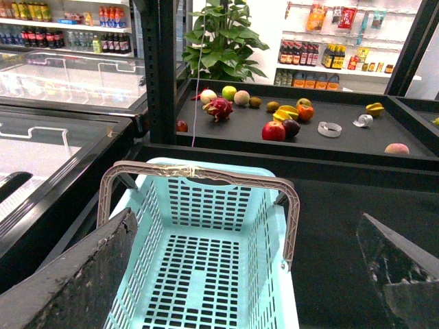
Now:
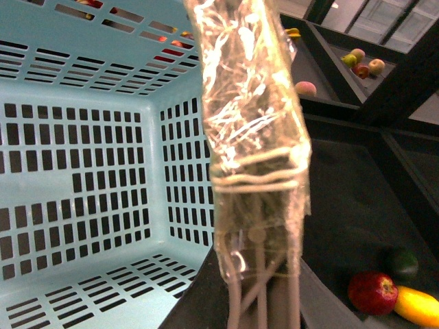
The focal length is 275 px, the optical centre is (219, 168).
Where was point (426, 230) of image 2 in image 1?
out of view
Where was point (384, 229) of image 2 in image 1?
out of view
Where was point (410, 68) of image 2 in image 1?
out of view
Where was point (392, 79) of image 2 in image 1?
out of view
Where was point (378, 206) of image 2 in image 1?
out of view
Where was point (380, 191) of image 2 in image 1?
out of view
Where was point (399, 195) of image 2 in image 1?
out of view
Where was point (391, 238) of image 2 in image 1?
out of view
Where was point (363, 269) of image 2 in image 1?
out of view
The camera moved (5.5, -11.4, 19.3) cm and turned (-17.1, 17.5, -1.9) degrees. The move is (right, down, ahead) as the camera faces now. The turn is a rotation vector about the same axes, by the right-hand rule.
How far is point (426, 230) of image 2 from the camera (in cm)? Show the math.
Match in image 1: out of view, so can't triangulate
Depth ≈ 75.1 cm
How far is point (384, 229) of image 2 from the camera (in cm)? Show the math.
Match in image 1: out of view, so can't triangulate
Depth ≈ 73.0 cm
